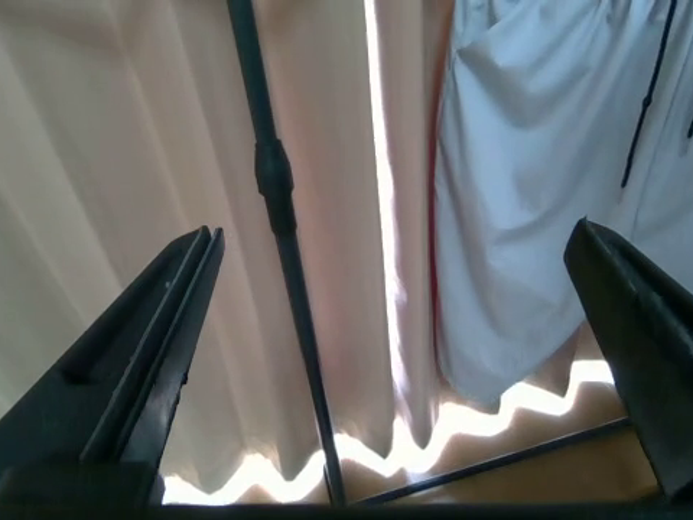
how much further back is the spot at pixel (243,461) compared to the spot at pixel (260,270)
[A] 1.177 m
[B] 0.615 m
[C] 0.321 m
[C] 0.321 m
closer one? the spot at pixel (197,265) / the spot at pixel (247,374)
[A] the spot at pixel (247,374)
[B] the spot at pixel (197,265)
[B] the spot at pixel (197,265)
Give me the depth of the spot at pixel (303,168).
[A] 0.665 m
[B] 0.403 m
[A] 0.665 m
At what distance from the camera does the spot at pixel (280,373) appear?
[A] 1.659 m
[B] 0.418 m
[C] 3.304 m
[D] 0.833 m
[D] 0.833 m
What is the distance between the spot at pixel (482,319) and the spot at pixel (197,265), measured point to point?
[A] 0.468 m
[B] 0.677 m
[B] 0.677 m
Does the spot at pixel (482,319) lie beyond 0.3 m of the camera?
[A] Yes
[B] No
[A] Yes
